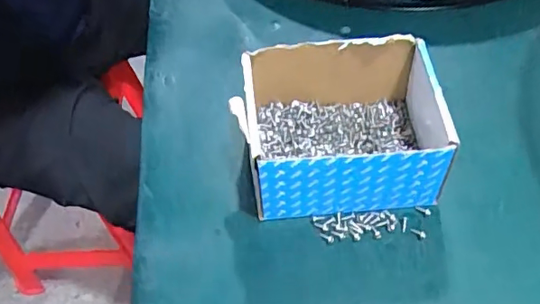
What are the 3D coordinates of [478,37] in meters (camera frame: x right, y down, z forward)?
(0.193, -0.106, 0.498)

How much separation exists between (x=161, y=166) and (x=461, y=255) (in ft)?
0.769

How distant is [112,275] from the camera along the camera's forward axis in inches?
44.54

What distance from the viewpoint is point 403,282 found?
35.2 centimetres

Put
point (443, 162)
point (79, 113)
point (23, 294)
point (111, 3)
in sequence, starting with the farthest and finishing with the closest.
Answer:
point (23, 294), point (111, 3), point (79, 113), point (443, 162)

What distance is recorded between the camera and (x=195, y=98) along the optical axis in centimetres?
46.0

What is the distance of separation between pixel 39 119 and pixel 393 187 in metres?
0.507

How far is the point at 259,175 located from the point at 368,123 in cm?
12.4

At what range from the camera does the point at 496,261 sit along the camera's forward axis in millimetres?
359

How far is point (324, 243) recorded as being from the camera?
1.214 feet

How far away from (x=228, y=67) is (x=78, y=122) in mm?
339

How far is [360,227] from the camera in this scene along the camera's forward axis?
14.76 inches

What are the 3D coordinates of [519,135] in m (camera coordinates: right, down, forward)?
(0.201, -0.013, 0.431)

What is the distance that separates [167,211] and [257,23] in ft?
0.706

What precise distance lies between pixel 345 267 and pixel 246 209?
0.270 ft

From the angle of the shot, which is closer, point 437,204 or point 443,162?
point 443,162

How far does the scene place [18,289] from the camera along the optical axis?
1.136 m

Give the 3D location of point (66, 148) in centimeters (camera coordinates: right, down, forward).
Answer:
(-27.2, -0.4, 70.3)

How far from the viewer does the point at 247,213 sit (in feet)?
1.271

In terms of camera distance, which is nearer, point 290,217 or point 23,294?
point 290,217

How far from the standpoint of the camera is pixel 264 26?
0.508 meters

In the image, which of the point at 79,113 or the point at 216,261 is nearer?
the point at 216,261

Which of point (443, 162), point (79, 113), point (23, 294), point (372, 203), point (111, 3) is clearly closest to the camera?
point (443, 162)
